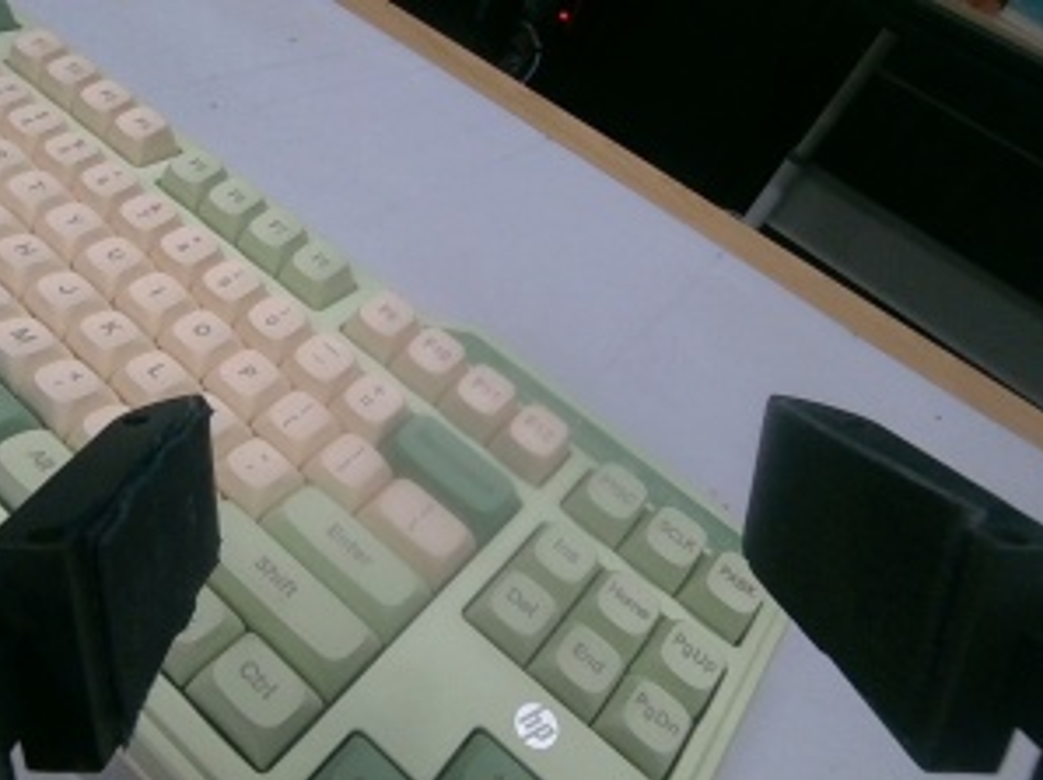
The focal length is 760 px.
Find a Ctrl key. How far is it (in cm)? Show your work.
Location: (250, 694)
Endpoints: (217, 661), (291, 735)
Span in pixels = √((291 - 217)² + (735 - 661)²) = 105 px
Actual span ≈ 2.1 cm
Depth = focal length · actual span / span in pixels = 760 · 2.1 / 105 = 15.2 cm
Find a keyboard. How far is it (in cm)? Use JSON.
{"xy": [467, 662], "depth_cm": 17.4}
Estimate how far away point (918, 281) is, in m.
1.49
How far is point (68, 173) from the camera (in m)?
0.24
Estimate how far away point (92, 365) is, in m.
0.20
